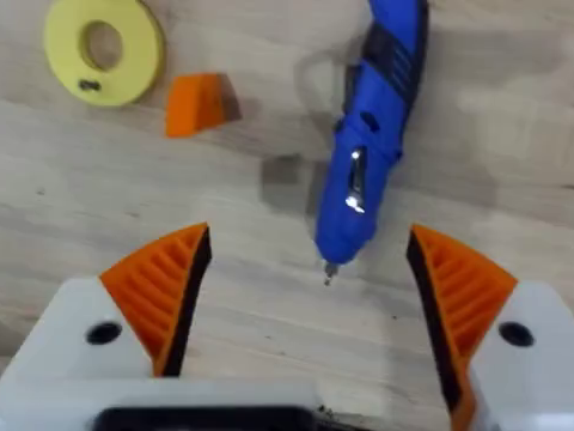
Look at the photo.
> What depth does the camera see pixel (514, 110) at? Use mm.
338 mm
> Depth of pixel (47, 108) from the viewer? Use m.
0.371 m
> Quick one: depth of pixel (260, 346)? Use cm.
42.4 cm
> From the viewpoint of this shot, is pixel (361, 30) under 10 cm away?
no
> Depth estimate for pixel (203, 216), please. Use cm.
38.8 cm
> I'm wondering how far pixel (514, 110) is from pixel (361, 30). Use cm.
13.6 cm
